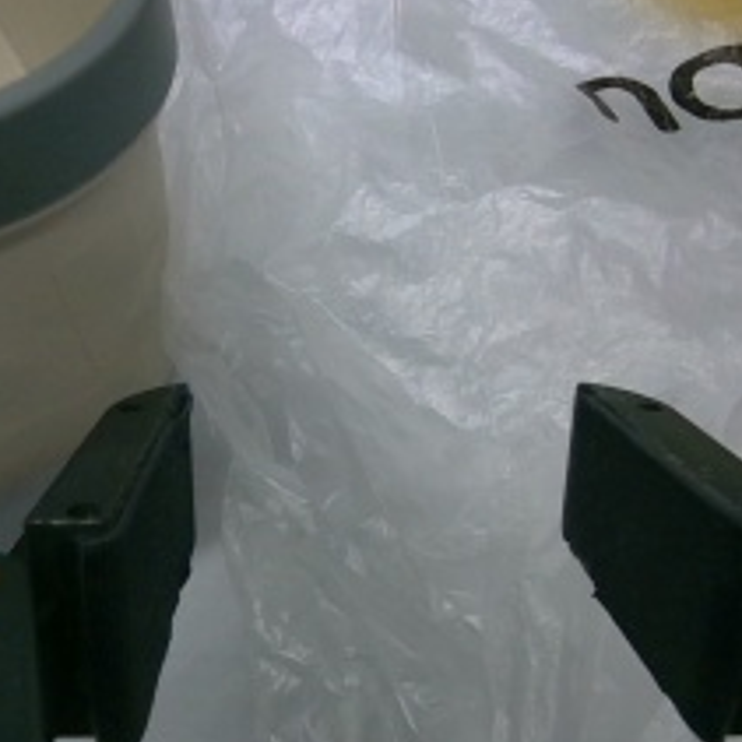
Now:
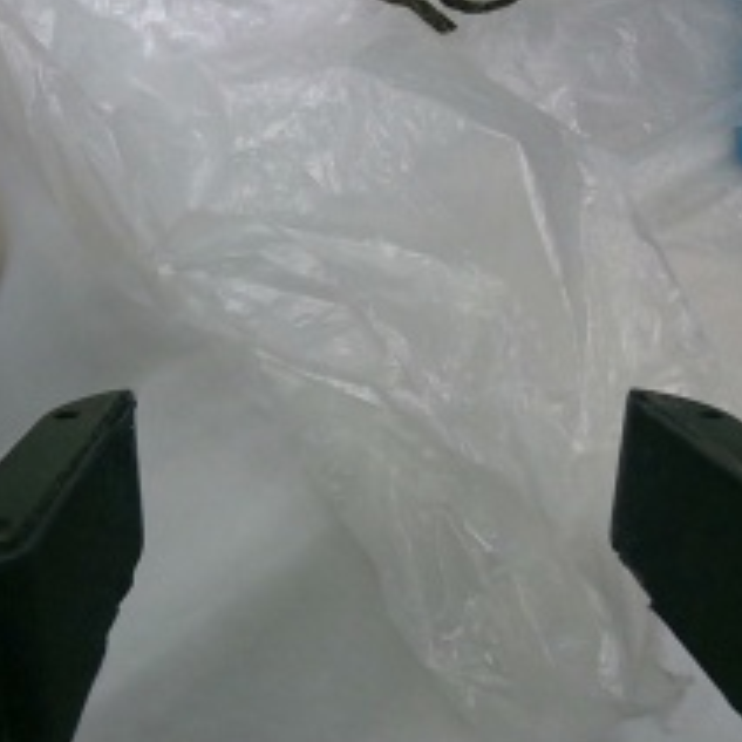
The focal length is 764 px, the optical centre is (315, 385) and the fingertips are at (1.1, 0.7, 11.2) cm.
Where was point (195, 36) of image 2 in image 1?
[375, 85]
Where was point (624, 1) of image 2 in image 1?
out of view
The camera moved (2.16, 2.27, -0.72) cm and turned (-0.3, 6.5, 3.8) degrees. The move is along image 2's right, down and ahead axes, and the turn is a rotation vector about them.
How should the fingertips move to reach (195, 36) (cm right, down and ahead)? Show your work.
Same point in image 1: (375, 85)
Lens distortion: small
Corrected for the turn = (375, 85) rotated by (0.3, -6.5, -3.8) degrees = (268, 80)
Shift in x = 268 − 195 = 73 px
Pixels from centre = 268 − 315 = -47 px
Depth = (focal length × move right − pixels from centre × move ahead) / shift = (764 × 2.16 − (-47) × (-0.72)) / 73 = (1650.24 − 33.84) / 73 = 1616.4 / 73 = 22.1 cm
Right of the camera = (x − centre x) × depth / focal length = (195 − 315) × 22.1 / 764 = -3.5 cm
Down from the camera = (y − centre y) × depth / focal length = (36 − 385) × 22.1 / 764 = -10.1 cm
From the fingertips = (right, down, depth) − fingertips = (-3.5, -10.1, 22.1) − (1.1, 0.7, 11.2) = (-4.6, -10.8, 10.9) cm
Between the fingers? no
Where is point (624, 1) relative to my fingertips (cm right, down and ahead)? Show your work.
Same point in image 1: out of view, so can't triangulate
Depth ≈ 24.9 cm
Right of the camera ≈ 10.2 cm
Down from the camera ≈ -12.6 cm
From the fingertips = (right, down, depth) − fingertips = (10.2, -12.6, 24.9) − (1.1, 0.7, 11.2) = (9.1, -13.3, 13.7) cm
Between the fingers? no
